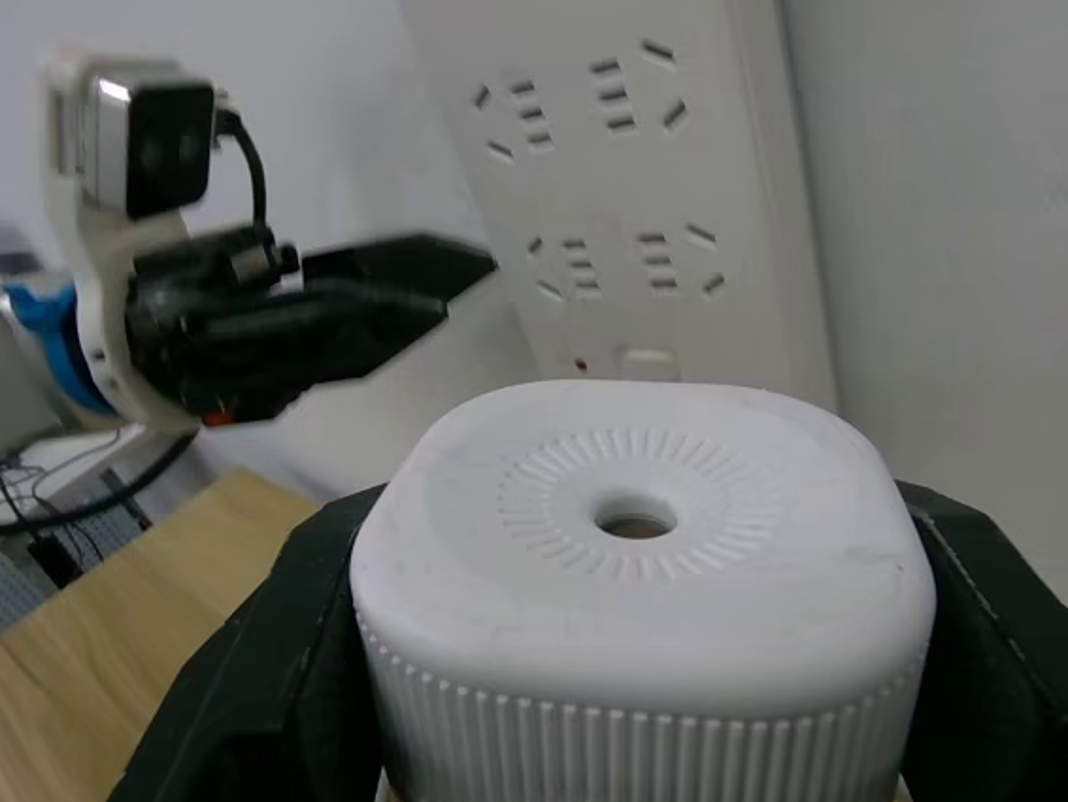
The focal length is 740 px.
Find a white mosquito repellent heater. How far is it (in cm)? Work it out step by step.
Pixel: (646, 601)
Edges: (361, 628), (929, 628)
Size in pixels = 929 - 361 = 568 px
Actual size ≈ 5.0 cm
Distance = focal length · actual size / size in pixels = 740 · 5.0 / 568 = 6.5 cm
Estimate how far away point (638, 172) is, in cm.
16.4
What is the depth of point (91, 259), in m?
0.216
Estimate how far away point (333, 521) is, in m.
0.084
